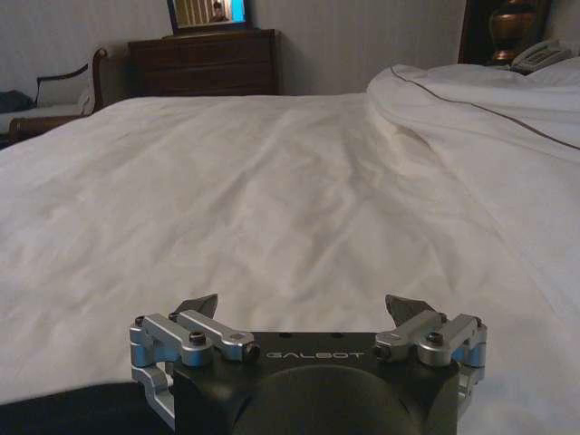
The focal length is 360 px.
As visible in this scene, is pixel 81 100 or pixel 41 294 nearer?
pixel 41 294

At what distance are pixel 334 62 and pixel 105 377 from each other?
3.294 m

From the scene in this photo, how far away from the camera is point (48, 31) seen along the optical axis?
3149 millimetres

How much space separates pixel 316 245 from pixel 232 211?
152 mm

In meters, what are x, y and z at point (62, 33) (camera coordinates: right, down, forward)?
(-2.002, -1.678, 3.154)

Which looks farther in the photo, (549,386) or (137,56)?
(137,56)

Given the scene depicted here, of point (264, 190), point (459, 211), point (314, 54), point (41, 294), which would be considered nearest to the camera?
point (41, 294)

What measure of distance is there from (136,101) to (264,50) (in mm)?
1529

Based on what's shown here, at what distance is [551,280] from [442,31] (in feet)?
10.923

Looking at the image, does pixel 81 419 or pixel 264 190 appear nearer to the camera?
pixel 81 419

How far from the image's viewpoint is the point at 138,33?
10.210 ft

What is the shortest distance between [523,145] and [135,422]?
467mm

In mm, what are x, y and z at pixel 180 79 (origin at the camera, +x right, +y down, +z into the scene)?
(-839, -1128, 2816)

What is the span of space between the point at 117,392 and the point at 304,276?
190 mm

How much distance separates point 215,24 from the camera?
3028 mm

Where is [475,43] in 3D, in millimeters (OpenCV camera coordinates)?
(1552, -1455, 2876)

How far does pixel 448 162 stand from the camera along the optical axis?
56.0 centimetres

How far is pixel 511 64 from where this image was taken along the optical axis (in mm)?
1739

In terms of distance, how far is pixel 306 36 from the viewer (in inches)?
120.41

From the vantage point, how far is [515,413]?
22.4 centimetres

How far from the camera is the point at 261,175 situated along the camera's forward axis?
0.592 meters

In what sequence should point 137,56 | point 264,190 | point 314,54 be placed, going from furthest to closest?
1. point 314,54
2. point 137,56
3. point 264,190

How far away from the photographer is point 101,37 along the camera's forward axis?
313.8 centimetres
